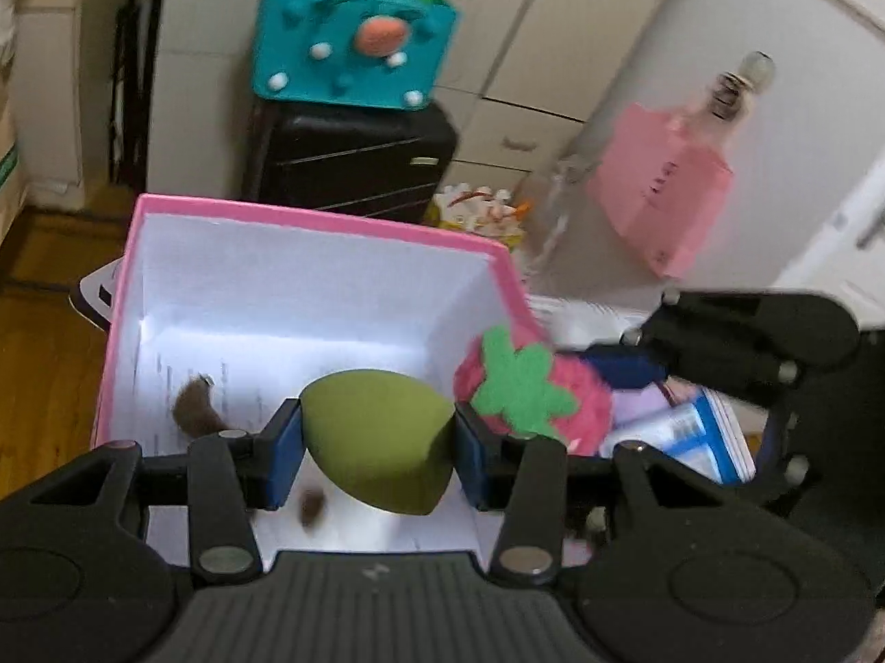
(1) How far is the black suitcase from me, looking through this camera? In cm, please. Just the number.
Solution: 83.8
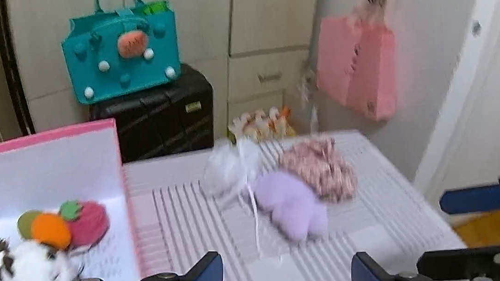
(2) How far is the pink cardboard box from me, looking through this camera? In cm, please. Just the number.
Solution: 31.3
